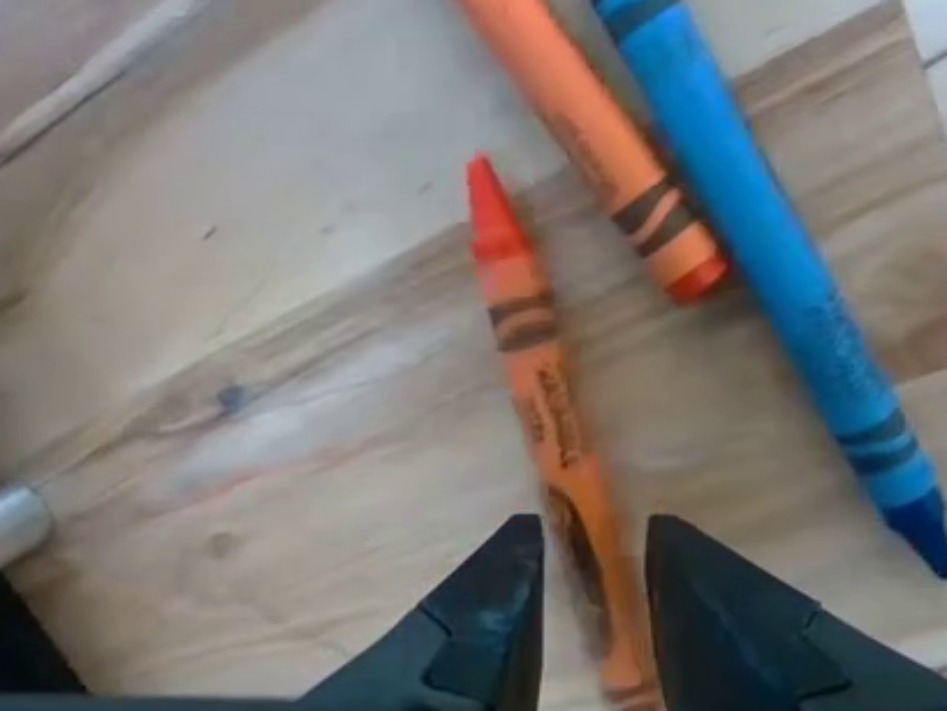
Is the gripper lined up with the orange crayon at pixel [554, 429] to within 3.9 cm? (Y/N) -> Y
